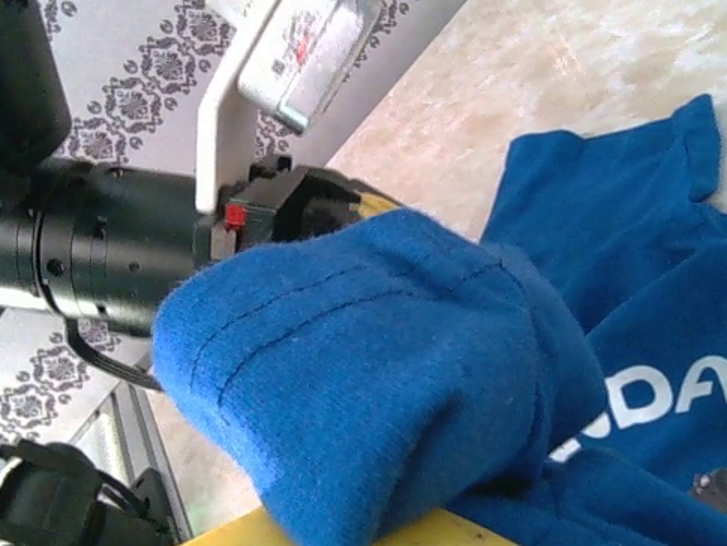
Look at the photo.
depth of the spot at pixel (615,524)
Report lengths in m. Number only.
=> 0.113
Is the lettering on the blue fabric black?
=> No, it's white.
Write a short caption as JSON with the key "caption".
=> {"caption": "A robot gripper handling blue fabric over a pale surface"}
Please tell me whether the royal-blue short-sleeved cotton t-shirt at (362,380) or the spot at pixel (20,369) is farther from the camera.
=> spot at pixel (20,369)
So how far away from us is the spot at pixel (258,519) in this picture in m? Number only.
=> 0.076
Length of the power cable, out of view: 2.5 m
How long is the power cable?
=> 2.5 m
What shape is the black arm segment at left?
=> Roughly cylindrical.
